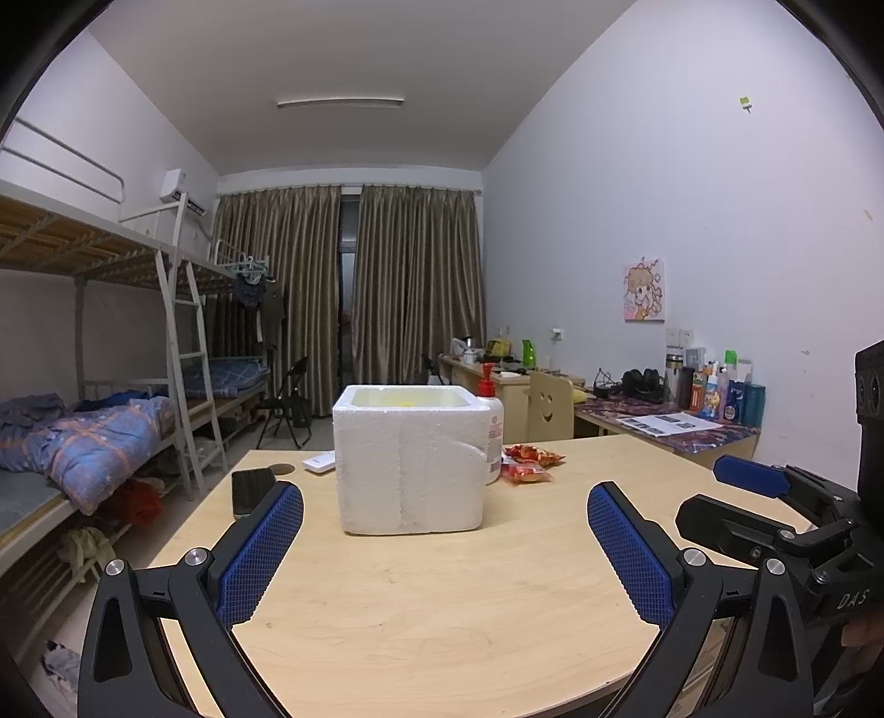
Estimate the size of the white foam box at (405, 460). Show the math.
Physical span: about 17.1 cm
Edge pixels: (336, 460), (485, 460)
Apparent span = 485 - 336 = 149 px
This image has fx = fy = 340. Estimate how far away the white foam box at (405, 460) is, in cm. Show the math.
Distance from the camera = focal length * physical span / apparent span = 340 * 17.1 / 149 = 39.0 cm
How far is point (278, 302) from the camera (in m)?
3.27
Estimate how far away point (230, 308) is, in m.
3.30
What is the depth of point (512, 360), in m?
2.97
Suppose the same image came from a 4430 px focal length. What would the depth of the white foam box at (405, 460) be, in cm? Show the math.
Distance from the camera = focal length * physical span / apparent span = 4430 * 17.1 / 149 = 508.4 cm
